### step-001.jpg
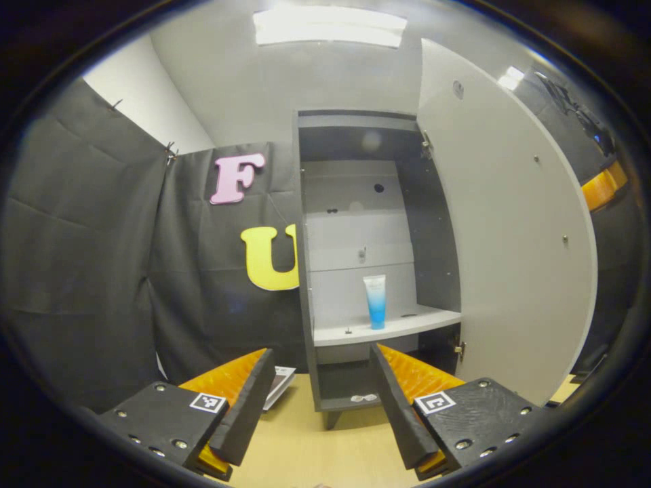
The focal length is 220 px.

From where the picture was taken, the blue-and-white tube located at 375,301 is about 476 mm away.
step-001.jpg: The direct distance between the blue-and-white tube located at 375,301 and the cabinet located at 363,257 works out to 283 mm.
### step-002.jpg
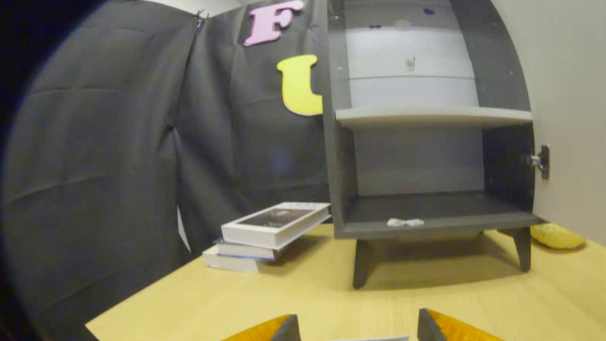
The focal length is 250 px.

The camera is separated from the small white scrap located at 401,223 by 375 mm.
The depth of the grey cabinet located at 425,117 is 352 mm.
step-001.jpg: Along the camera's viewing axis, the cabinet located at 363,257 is 741 mm out.
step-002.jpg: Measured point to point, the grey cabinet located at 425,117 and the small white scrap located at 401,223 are 209 mm apart.
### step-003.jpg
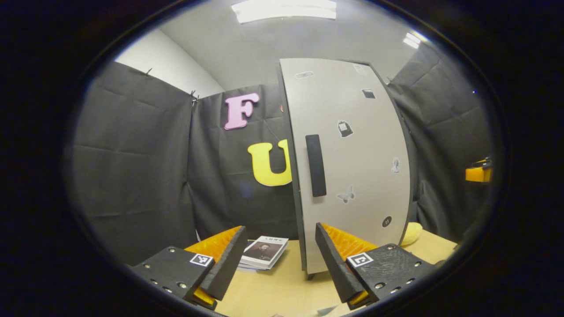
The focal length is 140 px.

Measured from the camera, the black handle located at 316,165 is 355 mm away.
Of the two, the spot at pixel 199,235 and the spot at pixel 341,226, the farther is the spot at pixel 199,235.
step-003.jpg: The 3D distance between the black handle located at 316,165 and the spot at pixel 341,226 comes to 218 mm.
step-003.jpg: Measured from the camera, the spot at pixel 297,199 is 369 mm away.
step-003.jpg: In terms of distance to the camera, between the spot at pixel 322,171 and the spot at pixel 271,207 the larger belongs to the spot at pixel 271,207.
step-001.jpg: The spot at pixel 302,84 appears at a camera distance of 1703 mm.
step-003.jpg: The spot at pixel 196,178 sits 936 mm from the camera.
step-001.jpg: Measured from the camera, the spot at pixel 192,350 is 811 mm away.
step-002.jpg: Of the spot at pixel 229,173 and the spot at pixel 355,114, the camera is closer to the spot at pixel 355,114.
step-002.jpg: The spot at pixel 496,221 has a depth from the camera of 297 mm.
